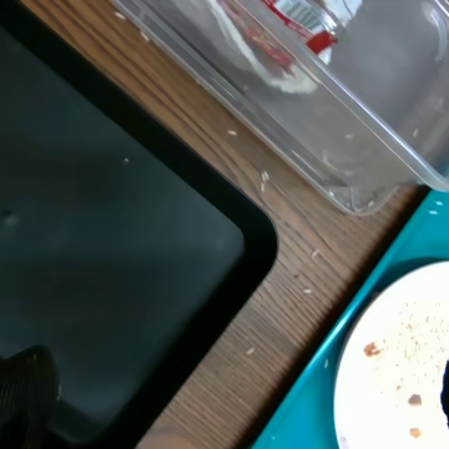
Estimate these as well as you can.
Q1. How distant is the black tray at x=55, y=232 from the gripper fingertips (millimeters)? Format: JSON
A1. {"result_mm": 189}

